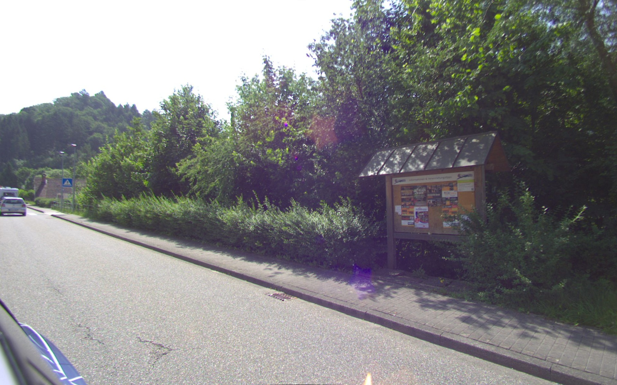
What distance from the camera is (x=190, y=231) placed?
11219 mm

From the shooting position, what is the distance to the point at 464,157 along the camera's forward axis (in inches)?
219

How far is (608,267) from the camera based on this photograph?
5.28 metres

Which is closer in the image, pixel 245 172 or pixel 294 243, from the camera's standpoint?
pixel 294 243

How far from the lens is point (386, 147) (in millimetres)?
8970

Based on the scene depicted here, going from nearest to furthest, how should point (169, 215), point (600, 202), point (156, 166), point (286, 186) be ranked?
point (600, 202), point (286, 186), point (169, 215), point (156, 166)

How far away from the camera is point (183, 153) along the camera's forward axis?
54.6 feet

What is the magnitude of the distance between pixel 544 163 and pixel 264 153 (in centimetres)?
751

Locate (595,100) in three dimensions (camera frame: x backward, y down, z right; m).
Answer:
(-7.56, -2.09, 6.87)

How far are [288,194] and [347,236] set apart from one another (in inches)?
153

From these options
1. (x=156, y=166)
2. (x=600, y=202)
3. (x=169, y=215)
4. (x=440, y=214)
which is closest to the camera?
(x=440, y=214)

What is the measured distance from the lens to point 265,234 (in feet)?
26.9

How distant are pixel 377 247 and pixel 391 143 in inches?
138

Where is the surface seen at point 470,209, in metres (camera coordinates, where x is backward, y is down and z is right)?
(-5.90, 0.33, 3.07)

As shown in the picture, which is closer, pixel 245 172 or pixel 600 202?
pixel 600 202

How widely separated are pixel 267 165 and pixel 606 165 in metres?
8.63

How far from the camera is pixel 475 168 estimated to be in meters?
5.18

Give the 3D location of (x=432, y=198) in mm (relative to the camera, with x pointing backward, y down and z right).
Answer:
(-6427, 135, 2570)

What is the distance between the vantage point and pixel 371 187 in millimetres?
8610

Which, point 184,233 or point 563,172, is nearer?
point 563,172

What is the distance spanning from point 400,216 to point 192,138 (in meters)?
13.4

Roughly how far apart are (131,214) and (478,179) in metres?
15.5

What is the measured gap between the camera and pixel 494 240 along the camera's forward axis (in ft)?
16.4
